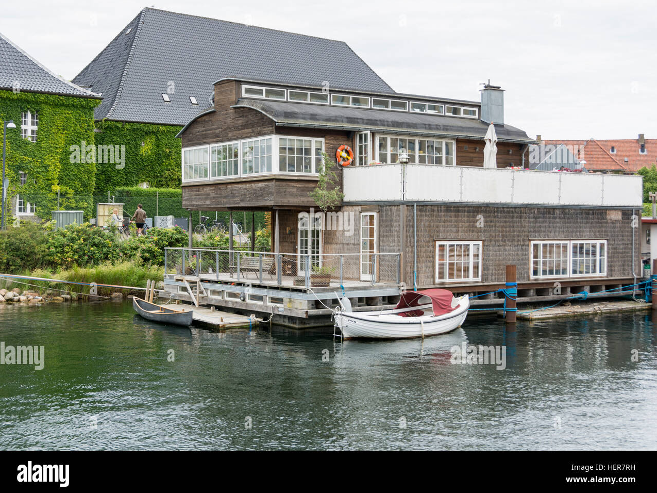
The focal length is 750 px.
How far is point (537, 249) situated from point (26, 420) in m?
21.7

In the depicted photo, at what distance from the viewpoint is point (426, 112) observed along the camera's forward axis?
34.7 m

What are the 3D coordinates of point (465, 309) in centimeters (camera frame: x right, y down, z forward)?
(472, 216, 2605)

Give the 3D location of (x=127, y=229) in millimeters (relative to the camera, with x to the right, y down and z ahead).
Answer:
(-10998, -945, 41184)

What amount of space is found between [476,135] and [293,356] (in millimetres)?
14776

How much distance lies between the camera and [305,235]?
31.0m

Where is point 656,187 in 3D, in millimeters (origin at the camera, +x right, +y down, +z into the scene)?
(33036, -5939, 75911)

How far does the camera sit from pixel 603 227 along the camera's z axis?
3319cm

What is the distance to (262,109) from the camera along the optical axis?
2797 cm

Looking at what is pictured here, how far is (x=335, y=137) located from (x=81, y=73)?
1519 inches

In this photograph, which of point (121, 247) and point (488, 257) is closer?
point (488, 257)

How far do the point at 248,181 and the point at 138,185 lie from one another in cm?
2701

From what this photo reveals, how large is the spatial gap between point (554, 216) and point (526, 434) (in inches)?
717

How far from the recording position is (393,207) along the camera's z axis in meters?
27.3

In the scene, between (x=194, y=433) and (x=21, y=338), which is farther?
(x=21, y=338)

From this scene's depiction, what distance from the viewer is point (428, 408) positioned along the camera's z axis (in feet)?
53.8

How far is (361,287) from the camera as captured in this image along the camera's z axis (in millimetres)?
25989

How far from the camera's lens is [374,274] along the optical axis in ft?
87.3

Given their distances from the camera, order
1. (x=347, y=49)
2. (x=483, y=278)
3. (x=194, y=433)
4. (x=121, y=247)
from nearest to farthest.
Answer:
(x=194, y=433), (x=483, y=278), (x=121, y=247), (x=347, y=49)

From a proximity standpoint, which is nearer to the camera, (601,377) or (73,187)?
(601,377)

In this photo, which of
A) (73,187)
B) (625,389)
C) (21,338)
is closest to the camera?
(625,389)
